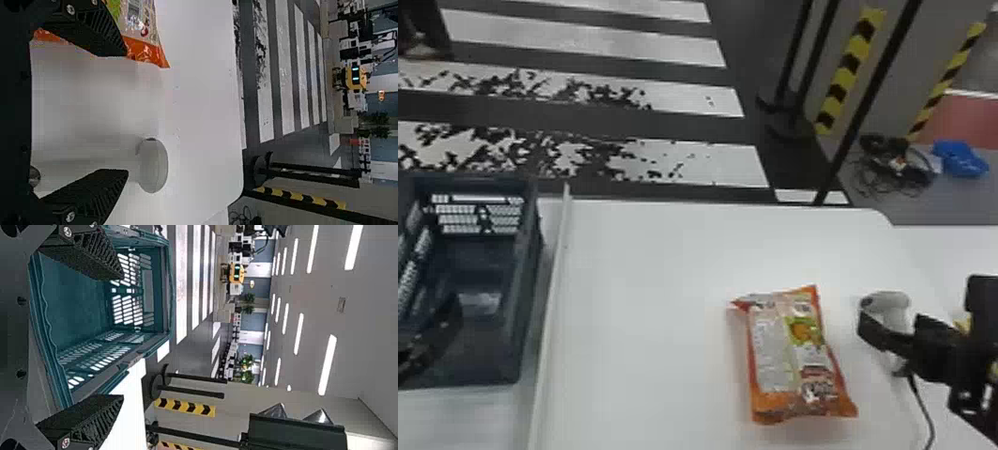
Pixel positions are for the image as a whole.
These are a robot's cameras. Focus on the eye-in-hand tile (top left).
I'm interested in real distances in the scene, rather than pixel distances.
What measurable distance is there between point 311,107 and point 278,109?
1852mm

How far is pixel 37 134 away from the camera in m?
0.213

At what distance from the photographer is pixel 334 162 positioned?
615.2cm

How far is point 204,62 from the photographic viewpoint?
0.431 m

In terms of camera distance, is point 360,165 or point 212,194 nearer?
point 212,194

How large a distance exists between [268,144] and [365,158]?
447.11 inches

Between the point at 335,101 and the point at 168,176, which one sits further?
the point at 335,101

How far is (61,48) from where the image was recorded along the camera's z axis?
0.234 metres

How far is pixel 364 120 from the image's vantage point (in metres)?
10.622

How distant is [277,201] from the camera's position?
1270 mm

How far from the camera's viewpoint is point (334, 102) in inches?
240.59

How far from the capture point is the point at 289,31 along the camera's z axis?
3325 mm

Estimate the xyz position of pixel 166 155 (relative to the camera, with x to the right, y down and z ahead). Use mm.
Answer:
(-44, 54, 252)

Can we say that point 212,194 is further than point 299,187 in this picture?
No

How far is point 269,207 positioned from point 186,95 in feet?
7.029

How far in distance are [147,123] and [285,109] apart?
9.846 feet

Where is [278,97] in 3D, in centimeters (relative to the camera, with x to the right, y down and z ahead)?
(105.1, -20.2, 281.3)

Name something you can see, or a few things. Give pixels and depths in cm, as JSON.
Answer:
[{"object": "white stand", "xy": [153, 165], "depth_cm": 23.6}]
